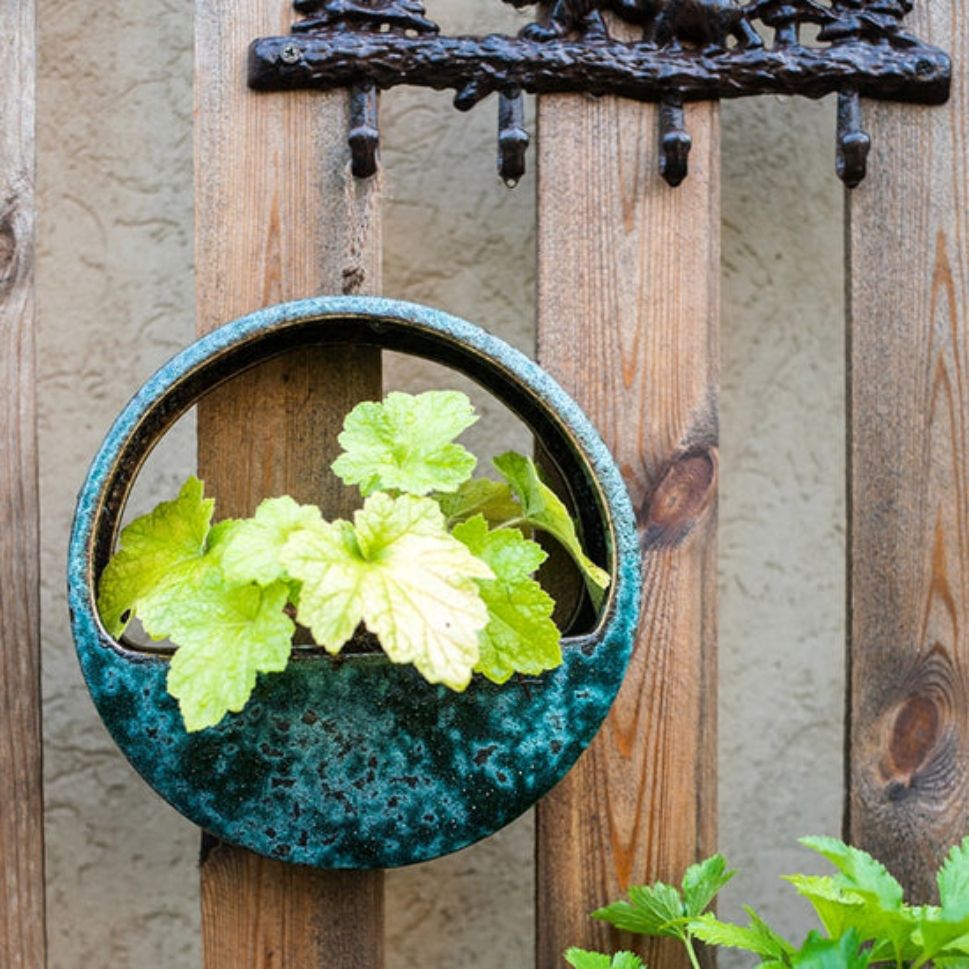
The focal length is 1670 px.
viewer distance to the hanging ceramic planter: 0.843m
viewer distance to the green leaf near column 393, row 585: 0.714m
the light green foliage near column 353, row 568 depth from viewpoint: 0.723m
Distance (the light green foliage near column 353, row 568, the green leaf near column 393, row 585): 0.022m
camera range to the knot in wood near column 680, row 499: 0.949m
farther from lens, the surface at column 821, row 606 or the surface at column 555, row 124: the surface at column 821, row 606
